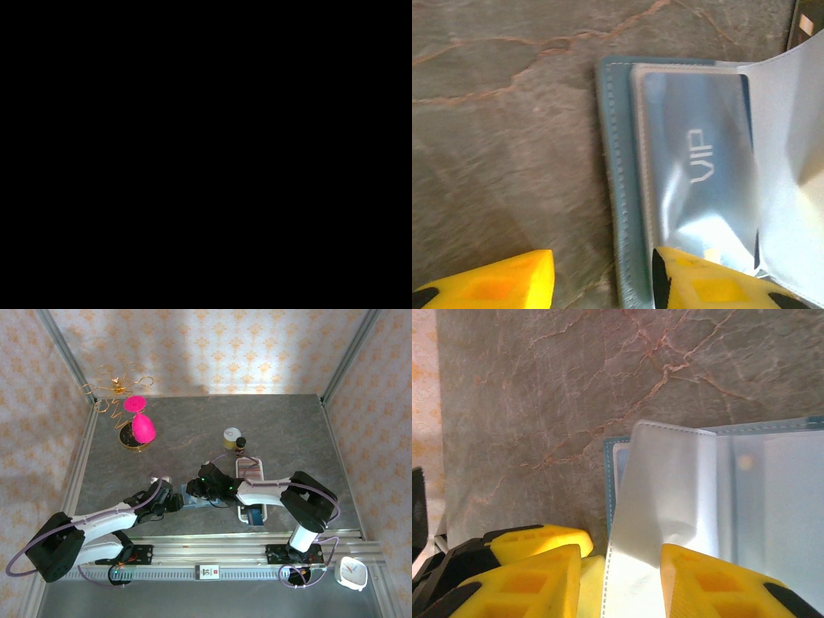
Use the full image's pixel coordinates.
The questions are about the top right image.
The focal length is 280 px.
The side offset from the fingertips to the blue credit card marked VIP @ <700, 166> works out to 0.041 m to the right.
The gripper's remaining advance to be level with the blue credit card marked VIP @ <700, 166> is 0.033 m.
